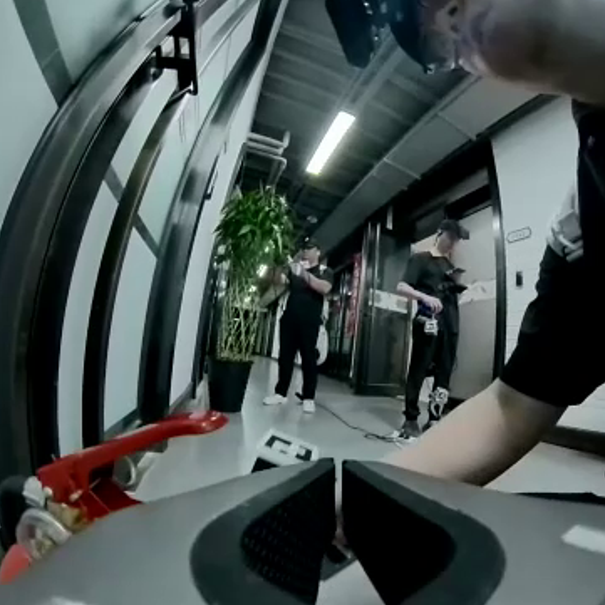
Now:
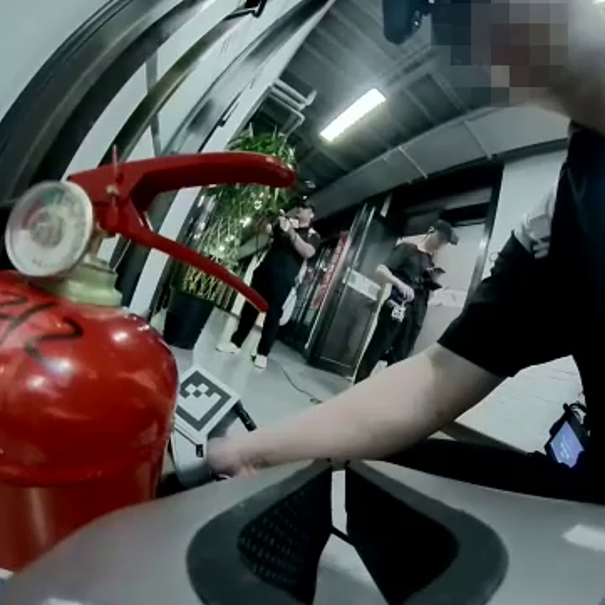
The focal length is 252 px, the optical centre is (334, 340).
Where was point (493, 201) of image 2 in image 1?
[492, 180]
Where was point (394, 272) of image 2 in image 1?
[416, 286]
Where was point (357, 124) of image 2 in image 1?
[337, 150]
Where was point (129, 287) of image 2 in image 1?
[165, 375]
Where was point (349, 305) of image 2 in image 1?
[381, 325]
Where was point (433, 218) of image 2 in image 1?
[439, 217]
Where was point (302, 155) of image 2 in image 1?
[295, 195]
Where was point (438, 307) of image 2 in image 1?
[469, 304]
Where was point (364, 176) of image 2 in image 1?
[360, 197]
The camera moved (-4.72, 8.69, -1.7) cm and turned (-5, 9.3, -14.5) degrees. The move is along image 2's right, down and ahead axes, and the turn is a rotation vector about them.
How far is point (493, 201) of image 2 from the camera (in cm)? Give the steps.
Match in image 1: (492, 180)
Lens distortion: too large to triangulate
Depth ≈ 245.4 cm
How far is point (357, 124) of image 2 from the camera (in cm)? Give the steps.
Match in image 1: (337, 150)
Lens distortion: too large to triangulate
Depth ≈ 281.3 cm
